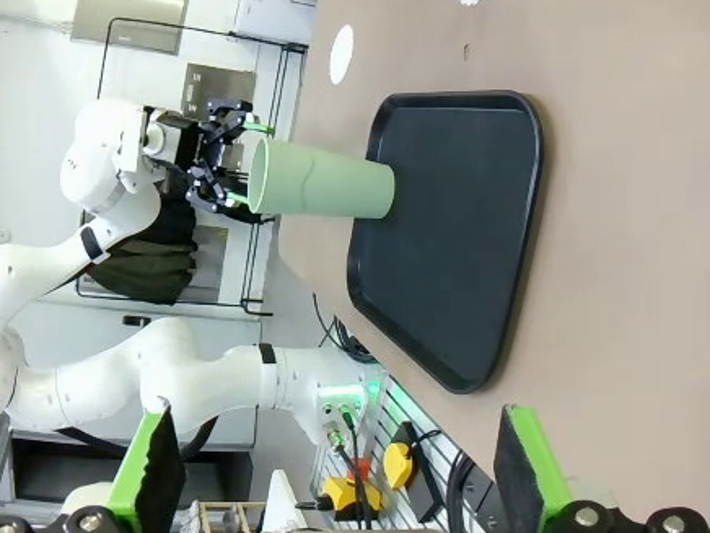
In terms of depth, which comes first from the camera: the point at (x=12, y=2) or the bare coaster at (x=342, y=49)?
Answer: That would be the bare coaster at (x=342, y=49).
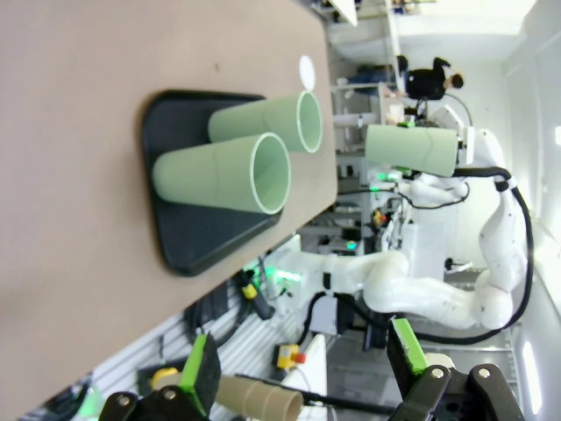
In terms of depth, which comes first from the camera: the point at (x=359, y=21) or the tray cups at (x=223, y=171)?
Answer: That would be the tray cups at (x=223, y=171).
